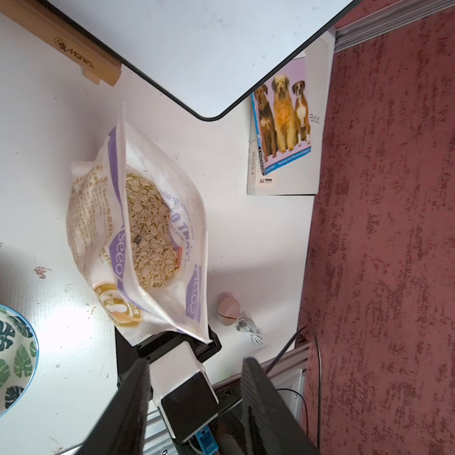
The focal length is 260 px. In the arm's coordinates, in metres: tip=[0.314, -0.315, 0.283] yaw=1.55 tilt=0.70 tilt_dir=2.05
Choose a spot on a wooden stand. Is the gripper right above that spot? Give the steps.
Wooden stand: at (48, 27)
Going straight down, the gripper lands at: (63, 242)
Offset right in the picture ~ -0.006 m
Offset up in the picture ~ 0.195 m
Picture right, in the arm's axes = (cos(yaw), sin(yaw)) = (cos(1.55), sin(1.55)) = (0.021, 1.000)
Picture up, in the arm's axes = (-sin(yaw), cos(yaw)) = (-1.000, 0.021)
Move = offset right * picture right + offset up * picture up = -0.006 * (0.021, 1.000) + 0.195 * (-1.000, 0.021) = (-0.195, -0.002) m
Target = tip + move = (0.314, -0.315) + (-0.195, -0.002) = (0.119, -0.317) m
Distance to move = sqrt((-0.195)**2 + (-0.002)**2) = 0.195 m
Lined up (within 0.02 m)? 0.195 >= 0.02, so no
